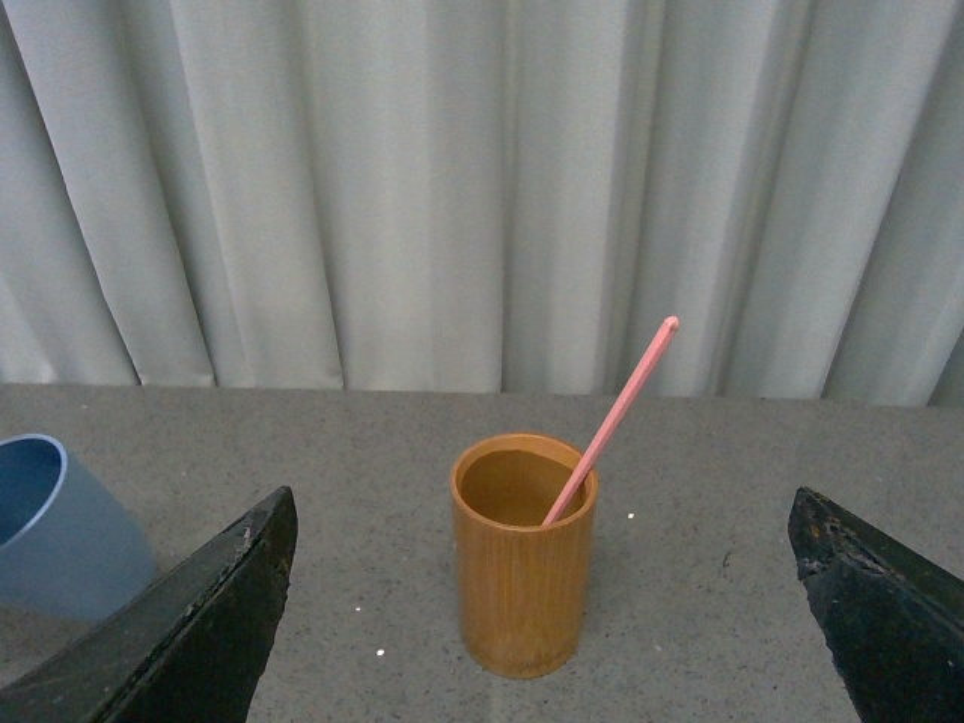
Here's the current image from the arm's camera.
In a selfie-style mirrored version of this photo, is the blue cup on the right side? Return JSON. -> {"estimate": "yes"}
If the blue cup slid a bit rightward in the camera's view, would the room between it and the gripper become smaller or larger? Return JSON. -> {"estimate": "smaller"}
